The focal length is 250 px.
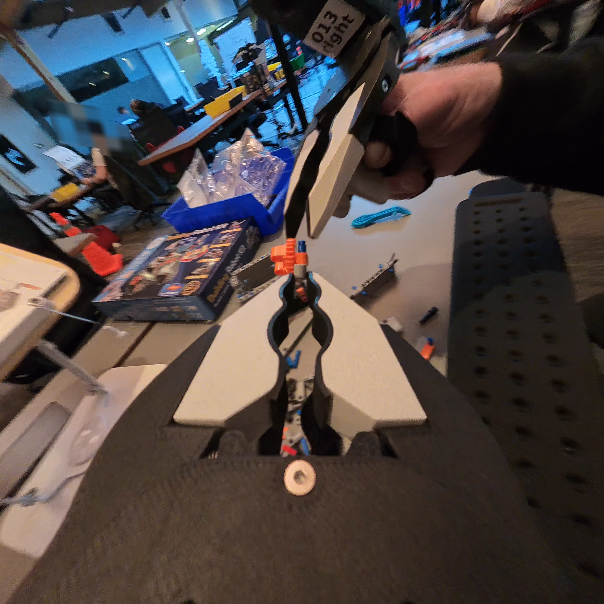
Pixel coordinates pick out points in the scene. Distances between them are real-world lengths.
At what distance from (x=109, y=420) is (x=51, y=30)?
307.65 inches

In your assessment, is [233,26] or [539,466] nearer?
[539,466]

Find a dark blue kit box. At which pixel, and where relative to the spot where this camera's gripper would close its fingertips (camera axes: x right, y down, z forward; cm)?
(183, 277), offset (-20.9, -2.7, 29.4)

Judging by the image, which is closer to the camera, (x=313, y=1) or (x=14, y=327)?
(x=313, y=1)

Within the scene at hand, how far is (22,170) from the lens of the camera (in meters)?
4.892

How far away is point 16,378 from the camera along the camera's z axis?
40.26 inches

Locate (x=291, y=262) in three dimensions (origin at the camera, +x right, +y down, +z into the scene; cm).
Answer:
(-0.6, -2.4, 15.5)

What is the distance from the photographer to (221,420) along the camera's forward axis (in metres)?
0.063

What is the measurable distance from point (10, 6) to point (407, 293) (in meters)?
7.367

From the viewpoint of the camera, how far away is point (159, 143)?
2720 mm

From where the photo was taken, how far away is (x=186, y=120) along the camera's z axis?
376.3 centimetres

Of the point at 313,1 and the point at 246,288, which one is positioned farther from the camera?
the point at 246,288

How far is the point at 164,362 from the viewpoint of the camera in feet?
1.348

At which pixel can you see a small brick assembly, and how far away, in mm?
(288, 258), 156 mm

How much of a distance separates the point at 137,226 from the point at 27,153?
3.581m

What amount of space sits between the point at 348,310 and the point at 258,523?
0.239 ft

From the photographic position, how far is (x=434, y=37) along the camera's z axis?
1.598 m

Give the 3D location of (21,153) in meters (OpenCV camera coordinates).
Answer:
(-5.355, -2.838, 4.838)

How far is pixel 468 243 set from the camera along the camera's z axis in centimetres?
31.4
